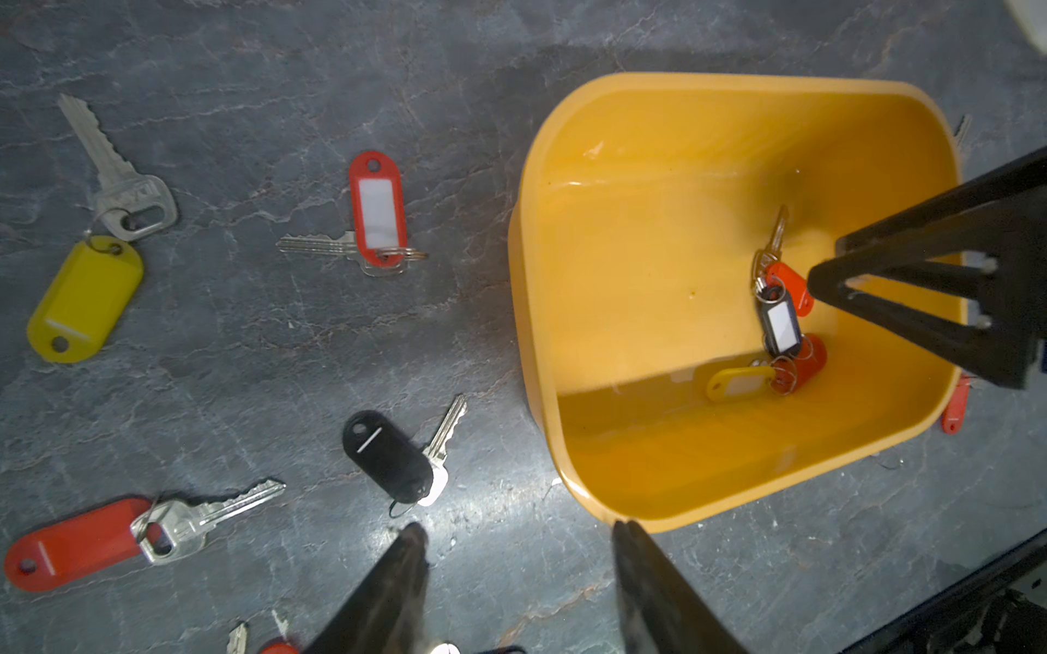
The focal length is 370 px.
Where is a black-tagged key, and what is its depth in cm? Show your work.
Pixel: (376, 443)
Opposite edges: (349, 419), (427, 494)
Apparent size = sqrt((427 - 349)^2 + (494 - 419)^2) = 108 px
Physical size: about 5.0 cm
Distance from the camera = focal length * physical size / apparent size = 370 * 5.0 / 108 = 17.1 cm
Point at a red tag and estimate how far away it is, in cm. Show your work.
Pixel: (376, 189)
Opposite edges: (353, 212), (403, 206)
Apparent size = sqrt((403 - 353)^2 + (212 - 206)^2) = 50 px
Physical size: about 2.2 cm
Distance from the camera = focal length * physical size / apparent size = 370 * 2.2 / 50 = 16.3 cm
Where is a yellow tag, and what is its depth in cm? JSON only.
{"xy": [89, 294], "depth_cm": 13.9}
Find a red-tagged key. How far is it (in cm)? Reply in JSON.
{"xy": [783, 276], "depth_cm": 23.4}
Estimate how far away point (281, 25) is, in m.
0.156
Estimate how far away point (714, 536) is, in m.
0.236
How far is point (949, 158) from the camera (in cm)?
18.9
